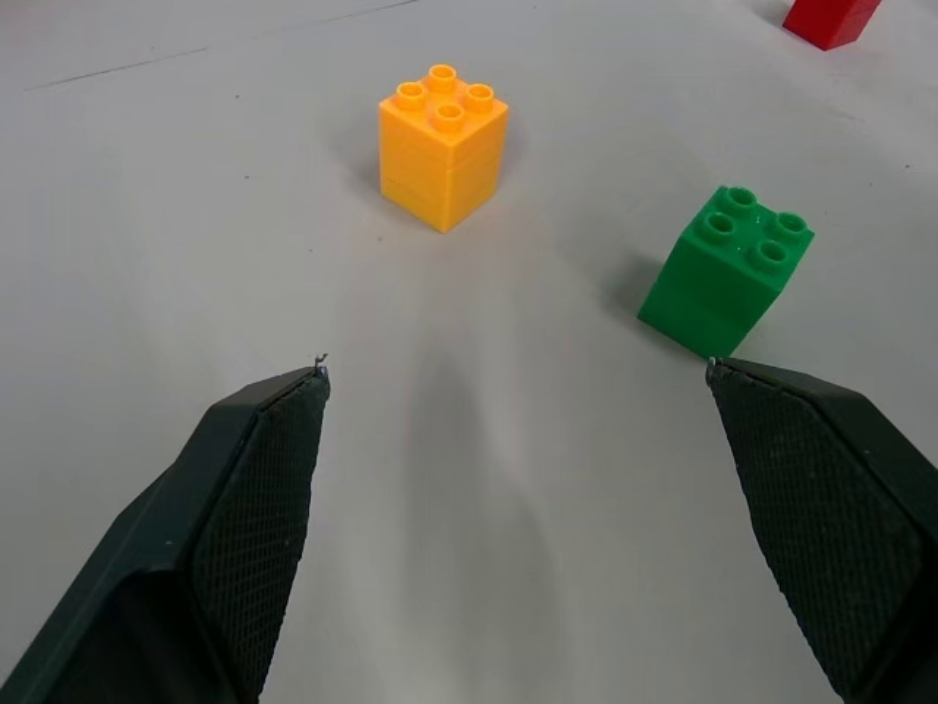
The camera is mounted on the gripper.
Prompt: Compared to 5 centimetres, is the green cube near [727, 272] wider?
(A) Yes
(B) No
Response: B

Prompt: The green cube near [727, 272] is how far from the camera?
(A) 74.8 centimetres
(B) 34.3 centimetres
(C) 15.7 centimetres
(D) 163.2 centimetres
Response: C

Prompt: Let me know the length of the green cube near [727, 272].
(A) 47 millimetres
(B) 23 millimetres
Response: A

